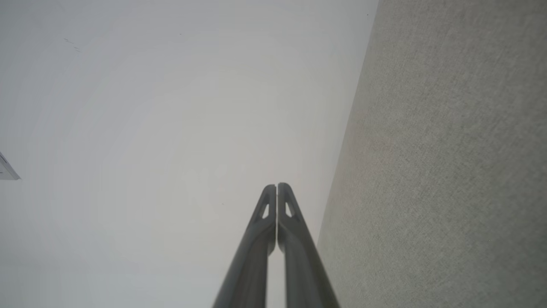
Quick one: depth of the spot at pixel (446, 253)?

16.2 cm or so.

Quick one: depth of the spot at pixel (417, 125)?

19.8 cm or so.

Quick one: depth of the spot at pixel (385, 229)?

25.2 cm or so.

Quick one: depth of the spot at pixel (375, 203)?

28.1 cm or so.

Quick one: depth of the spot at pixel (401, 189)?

22.3 cm or so.

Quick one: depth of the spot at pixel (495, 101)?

12.4 cm or so.

